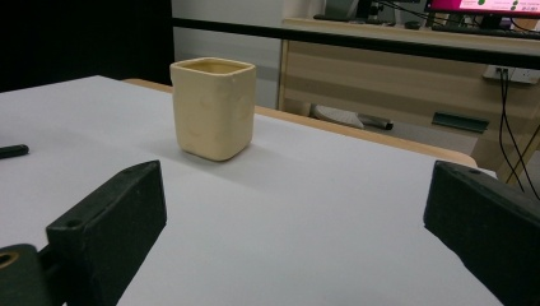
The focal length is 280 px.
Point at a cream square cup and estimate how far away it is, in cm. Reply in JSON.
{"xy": [213, 80], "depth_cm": 28.8}
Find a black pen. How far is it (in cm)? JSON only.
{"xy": [15, 151], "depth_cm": 32.2}
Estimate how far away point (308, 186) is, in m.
0.306
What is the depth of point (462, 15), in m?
1.419
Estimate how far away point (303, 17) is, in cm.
163.7
